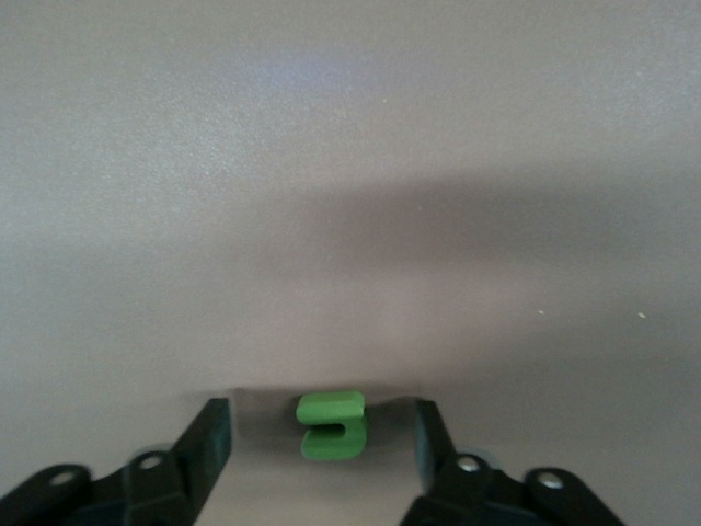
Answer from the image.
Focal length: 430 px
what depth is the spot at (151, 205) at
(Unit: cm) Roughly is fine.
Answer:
Around 15 cm.
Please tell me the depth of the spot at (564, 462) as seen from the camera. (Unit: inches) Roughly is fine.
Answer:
The camera is 6 in from the spot at (564, 462).
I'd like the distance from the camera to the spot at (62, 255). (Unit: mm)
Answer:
The camera is 153 mm from the spot at (62, 255).
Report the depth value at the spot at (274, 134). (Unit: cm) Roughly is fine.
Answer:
Estimated at 14 cm.
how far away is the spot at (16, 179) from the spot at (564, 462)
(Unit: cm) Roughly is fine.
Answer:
~22 cm
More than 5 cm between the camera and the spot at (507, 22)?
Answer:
yes
